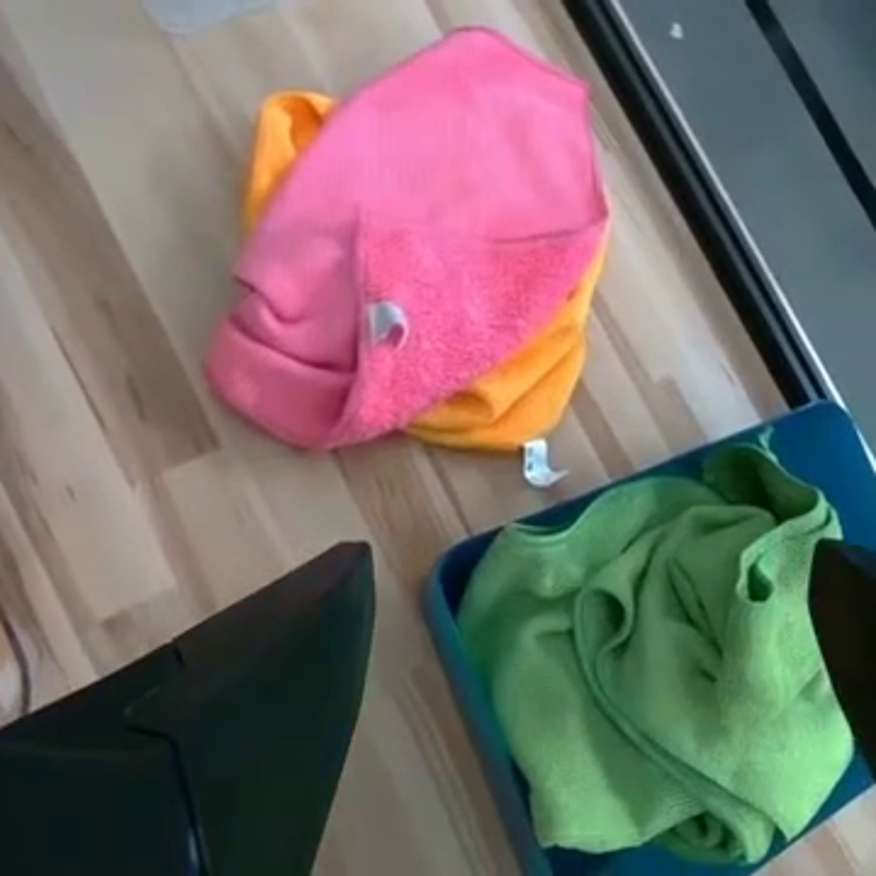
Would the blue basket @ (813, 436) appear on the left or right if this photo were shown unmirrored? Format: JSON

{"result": "right"}

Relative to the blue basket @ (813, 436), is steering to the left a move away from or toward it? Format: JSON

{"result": "away from"}

